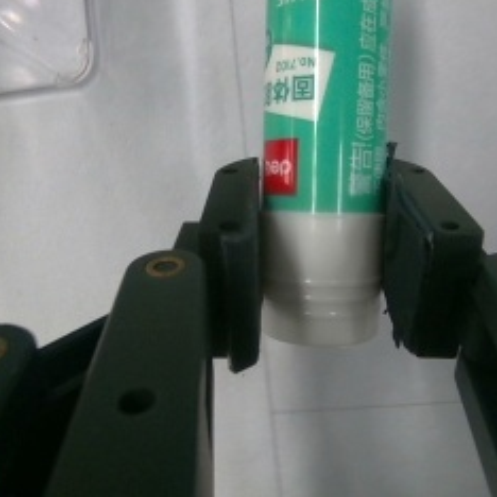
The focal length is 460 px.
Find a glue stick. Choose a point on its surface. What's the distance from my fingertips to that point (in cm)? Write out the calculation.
Where the fingertips would meet: pixel (307, 222), depth ≈ 10.8 cm
Glue stick: pixel (328, 22), depth ≈ 7.6 cm
Ahead = object depth - fingertip depth = 7.6 - 10.8 = -3.2 cm
Right of the fingertips ≈ 0.2 cm
Down from the fingertips ≈ -3.2 cm
Total distance = √(ahead² + right² + down²) = √((-3.2)² + 0.2² + (-3.2)²) = 4.5 cm
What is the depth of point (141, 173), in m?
0.136
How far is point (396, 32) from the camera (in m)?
0.126
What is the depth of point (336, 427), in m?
0.130
